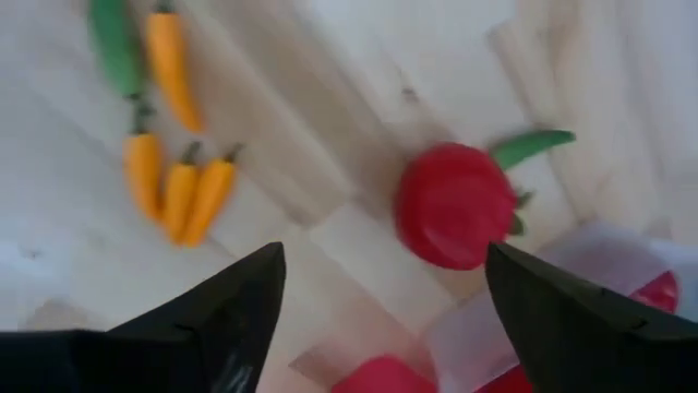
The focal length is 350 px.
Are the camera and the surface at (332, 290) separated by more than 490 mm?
no
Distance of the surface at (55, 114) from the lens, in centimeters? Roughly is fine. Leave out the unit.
17
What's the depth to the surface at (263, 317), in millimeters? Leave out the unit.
86
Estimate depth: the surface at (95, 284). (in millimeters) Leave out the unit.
217
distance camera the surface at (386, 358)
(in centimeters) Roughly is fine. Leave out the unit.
29
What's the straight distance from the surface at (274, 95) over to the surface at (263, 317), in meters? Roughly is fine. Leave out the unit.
0.13
